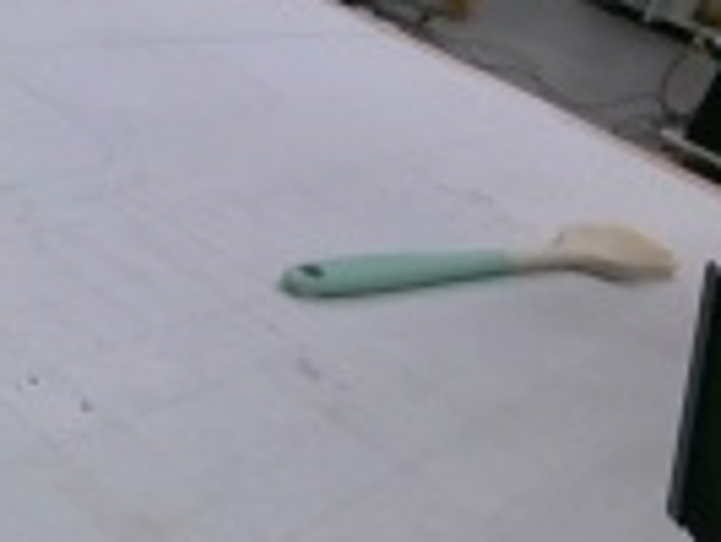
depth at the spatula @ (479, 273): 0.428 metres.
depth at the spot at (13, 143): 0.385 metres.
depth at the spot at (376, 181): 0.481 metres.
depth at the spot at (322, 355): 0.338 metres.
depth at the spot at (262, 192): 0.427 metres.
